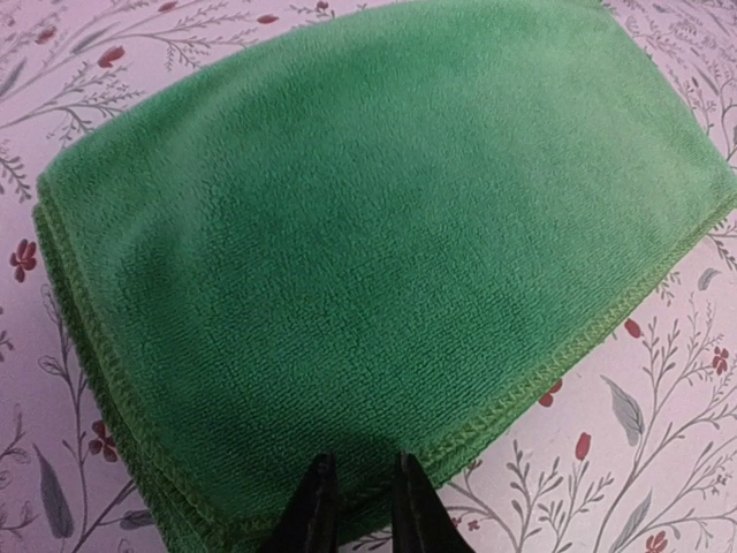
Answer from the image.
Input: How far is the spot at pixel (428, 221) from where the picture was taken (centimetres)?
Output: About 11.5 centimetres.
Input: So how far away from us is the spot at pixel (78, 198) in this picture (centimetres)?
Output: About 10.3 centimetres.
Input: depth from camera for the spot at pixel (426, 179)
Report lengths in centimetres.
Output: About 11.8 centimetres.
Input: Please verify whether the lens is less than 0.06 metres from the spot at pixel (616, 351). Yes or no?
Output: No.
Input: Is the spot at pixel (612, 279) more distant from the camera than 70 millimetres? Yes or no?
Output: Yes.
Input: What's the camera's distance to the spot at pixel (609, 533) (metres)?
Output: About 0.103 metres.
